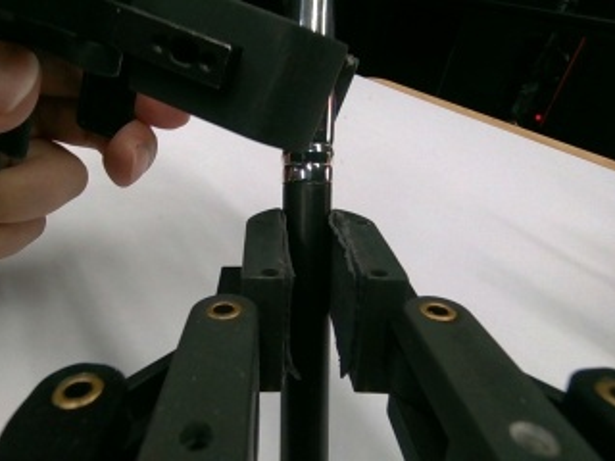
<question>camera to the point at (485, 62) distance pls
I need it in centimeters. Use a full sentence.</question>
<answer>Relative to the camera, the point at (485, 62) sits at a depth of 136.7 cm.</answer>
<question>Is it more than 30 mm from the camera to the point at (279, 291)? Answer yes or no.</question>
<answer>yes</answer>
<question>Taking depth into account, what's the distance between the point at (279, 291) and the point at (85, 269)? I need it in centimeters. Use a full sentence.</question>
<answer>Between the point at (279, 291) and the point at (85, 269), the distance is 15.3 cm.</answer>
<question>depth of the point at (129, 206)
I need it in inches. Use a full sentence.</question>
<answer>The point at (129, 206) lies at roughly 9.3 in from the camera.</answer>
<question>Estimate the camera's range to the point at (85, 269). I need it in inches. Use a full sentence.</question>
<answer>The point at (85, 269) is at a depth of 7.4 in.</answer>
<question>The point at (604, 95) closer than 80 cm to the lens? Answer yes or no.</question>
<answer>no</answer>
